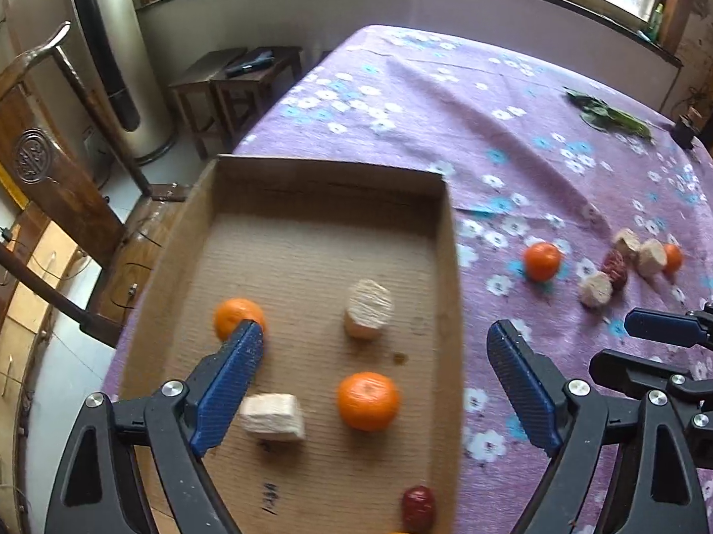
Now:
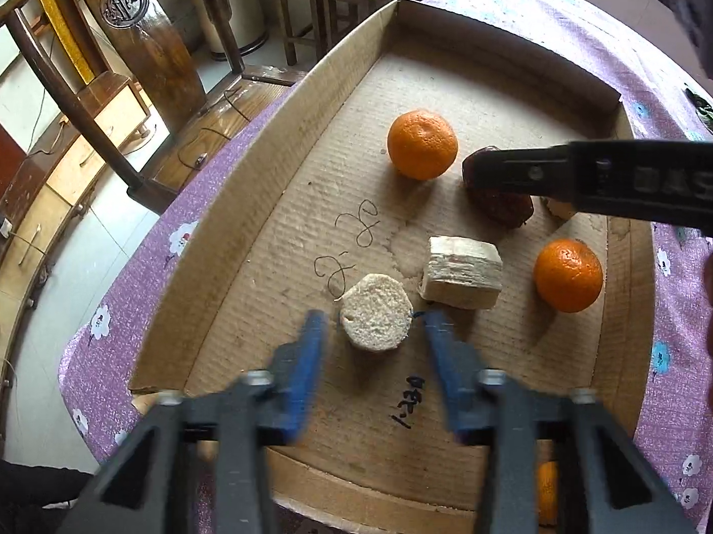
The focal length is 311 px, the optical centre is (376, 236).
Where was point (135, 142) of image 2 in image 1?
[78, 261]
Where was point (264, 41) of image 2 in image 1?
[176, 137]
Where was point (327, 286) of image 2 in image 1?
hidden
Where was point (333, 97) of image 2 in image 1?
[177, 285]
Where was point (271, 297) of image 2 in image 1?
hidden
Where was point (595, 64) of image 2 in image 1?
[443, 123]
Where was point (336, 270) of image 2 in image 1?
hidden
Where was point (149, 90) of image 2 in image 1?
[73, 235]
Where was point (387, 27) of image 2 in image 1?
[212, 191]
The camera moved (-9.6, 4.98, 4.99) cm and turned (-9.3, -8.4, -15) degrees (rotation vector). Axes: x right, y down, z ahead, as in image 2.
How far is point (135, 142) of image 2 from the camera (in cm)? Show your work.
Match in image 1: (78, 261)
Lens distortion: too large to triangulate
Estimated depth ≈ 117.0 cm
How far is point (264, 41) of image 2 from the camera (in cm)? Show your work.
Match in image 1: (176, 137)
Lens distortion: too large to triangulate
Estimated depth ≈ 149.9 cm
